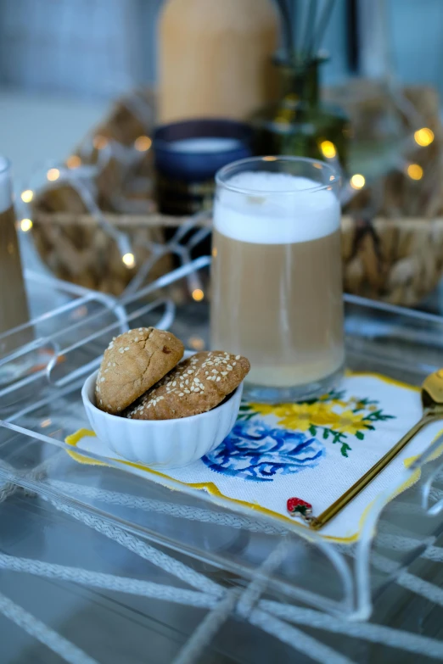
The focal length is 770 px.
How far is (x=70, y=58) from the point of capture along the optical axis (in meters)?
1.73

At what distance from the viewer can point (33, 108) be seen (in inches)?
59.3

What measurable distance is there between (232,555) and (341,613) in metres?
0.08

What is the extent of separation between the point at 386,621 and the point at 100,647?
0.44 feet

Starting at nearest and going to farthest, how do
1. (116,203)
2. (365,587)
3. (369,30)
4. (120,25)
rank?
1. (365,587)
2. (116,203)
3. (369,30)
4. (120,25)

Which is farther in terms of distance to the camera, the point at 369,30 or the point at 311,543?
the point at 369,30

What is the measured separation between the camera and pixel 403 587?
0.38 m

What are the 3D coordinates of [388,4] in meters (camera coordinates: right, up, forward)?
(0.32, 0.62, 1.46)

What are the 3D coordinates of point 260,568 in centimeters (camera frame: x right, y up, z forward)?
(2, -12, 38)

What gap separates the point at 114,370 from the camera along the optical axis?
0.44m

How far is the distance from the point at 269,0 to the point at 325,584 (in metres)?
0.72

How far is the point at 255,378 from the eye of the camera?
1.72 feet

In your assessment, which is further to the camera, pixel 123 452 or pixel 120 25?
pixel 120 25

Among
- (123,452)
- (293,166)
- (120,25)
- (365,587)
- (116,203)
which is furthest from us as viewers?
(120,25)

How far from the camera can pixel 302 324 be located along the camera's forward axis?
20.0 inches

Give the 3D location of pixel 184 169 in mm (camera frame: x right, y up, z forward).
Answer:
(-34, 148, 702)

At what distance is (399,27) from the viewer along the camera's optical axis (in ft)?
5.01

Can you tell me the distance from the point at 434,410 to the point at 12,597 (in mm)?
280

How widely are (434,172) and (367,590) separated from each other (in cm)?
53

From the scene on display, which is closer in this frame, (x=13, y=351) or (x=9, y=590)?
(x=9, y=590)

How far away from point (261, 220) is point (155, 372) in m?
0.12

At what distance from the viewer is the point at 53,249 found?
71 centimetres

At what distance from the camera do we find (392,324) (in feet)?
2.10
